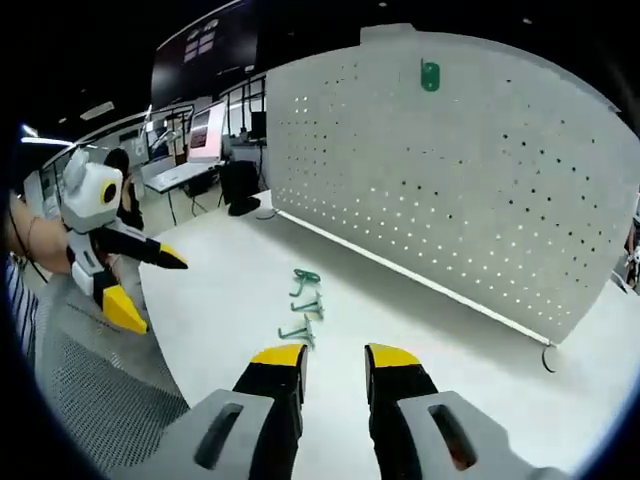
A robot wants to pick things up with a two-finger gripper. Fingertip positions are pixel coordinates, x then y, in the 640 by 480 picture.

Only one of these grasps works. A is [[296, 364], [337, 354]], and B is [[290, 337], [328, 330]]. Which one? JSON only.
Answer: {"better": "B", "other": "misses"}

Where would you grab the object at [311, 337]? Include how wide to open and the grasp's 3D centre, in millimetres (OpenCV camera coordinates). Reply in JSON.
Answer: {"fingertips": [[298, 334], [320, 329]], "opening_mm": 28, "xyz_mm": [-28, 107, 245]}

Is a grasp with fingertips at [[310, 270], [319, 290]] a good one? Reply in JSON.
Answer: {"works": true}

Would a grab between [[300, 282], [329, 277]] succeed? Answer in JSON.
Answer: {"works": false, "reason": "slips"}

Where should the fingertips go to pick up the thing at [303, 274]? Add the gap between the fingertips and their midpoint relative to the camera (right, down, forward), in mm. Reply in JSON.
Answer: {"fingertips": [[291, 287], [320, 272]], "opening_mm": 56, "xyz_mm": [-39, 53, 325]}

